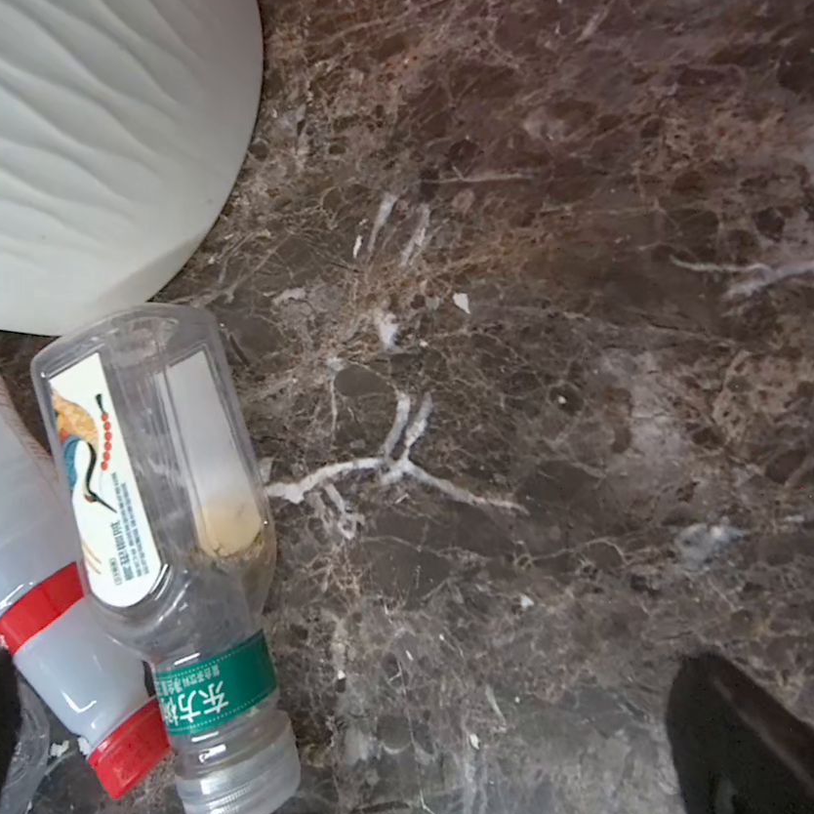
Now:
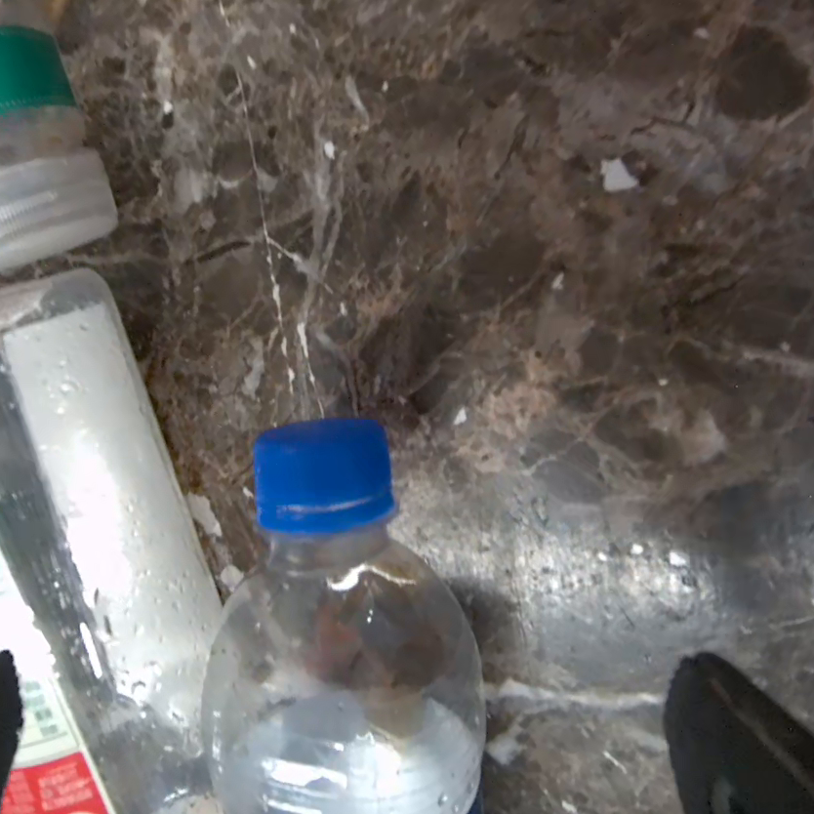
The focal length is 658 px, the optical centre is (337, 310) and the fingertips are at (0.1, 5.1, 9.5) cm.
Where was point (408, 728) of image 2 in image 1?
out of view
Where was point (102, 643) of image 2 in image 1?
out of view
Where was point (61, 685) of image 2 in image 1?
out of view
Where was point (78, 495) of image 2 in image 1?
out of view
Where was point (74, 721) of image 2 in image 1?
out of view
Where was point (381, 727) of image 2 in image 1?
out of view
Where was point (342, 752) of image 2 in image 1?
out of view
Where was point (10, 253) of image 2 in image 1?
out of view
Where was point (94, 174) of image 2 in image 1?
[288, 743]
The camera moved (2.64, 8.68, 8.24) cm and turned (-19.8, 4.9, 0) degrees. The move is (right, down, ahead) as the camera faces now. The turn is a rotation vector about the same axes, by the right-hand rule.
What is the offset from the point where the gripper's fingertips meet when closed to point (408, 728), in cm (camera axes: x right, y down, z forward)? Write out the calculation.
Match in image 1: out of view, so can't triangulate
Depth ≈ 12.8 cm
Right of the camera ≈ 1.4 cm
Down from the camera ≈ 7.6 cm
From the fingertips = (right, down, depth) - fingertips = (1.4, 7.6, 12.8) - (0.1, 5.1, 9.5) = (1.3, 2.5, 3.3) cm
Would the fingertips close on that exact spot? no
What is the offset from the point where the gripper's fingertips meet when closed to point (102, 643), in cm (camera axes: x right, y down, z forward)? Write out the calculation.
Match in image 1: out of view, so can't triangulate
Depth ≈ 14.5 cm
Right of the camera ≈ -5.2 cm
Down from the camera ≈ 6.8 cm
From the fingertips = (right, down, depth) - fingertips = (-5.2, 6.8, 14.5) - (0.1, 5.1, 9.5) = (-5.3, 1.7, 5.0) cm
Would the fingertips close on that exact spot? no
